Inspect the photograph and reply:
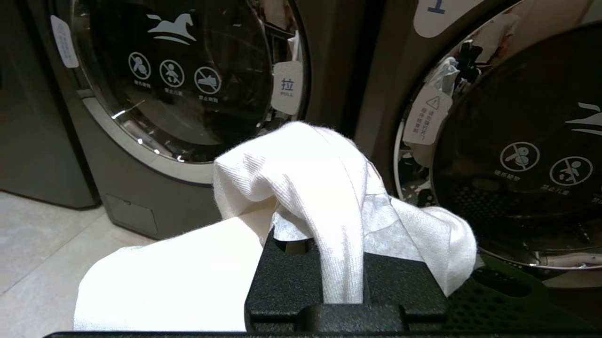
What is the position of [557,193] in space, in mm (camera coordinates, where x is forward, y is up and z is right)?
(493, -41, 416)

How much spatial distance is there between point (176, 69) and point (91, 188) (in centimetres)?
62.0

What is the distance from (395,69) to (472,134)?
16.2cm

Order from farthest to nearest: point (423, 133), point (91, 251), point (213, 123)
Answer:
point (91, 251) → point (213, 123) → point (423, 133)

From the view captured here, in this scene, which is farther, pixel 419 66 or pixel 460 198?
pixel 460 198

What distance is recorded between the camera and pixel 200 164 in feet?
2.249

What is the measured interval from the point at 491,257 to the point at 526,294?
0.105 m

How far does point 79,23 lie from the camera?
1.909 feet

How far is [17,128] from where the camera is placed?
818 millimetres

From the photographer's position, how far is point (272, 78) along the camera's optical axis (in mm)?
547

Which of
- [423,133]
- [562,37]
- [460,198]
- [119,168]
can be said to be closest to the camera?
[562,37]

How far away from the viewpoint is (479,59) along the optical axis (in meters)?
0.423

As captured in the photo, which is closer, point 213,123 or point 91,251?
point 213,123

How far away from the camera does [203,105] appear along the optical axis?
620 mm

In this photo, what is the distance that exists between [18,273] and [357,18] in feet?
3.421

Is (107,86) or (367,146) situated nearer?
(367,146)

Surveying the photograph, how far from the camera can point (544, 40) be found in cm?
39.1

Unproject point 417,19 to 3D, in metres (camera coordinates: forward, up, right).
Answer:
(0.422, 0.207, 0.160)

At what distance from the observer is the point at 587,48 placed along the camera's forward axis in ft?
1.265

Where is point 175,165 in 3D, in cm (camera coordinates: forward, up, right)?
(70.3, 0.8, -29.4)

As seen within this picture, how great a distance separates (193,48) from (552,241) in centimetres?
73.7

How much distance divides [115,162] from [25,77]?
0.929 ft

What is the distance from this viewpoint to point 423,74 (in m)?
0.462
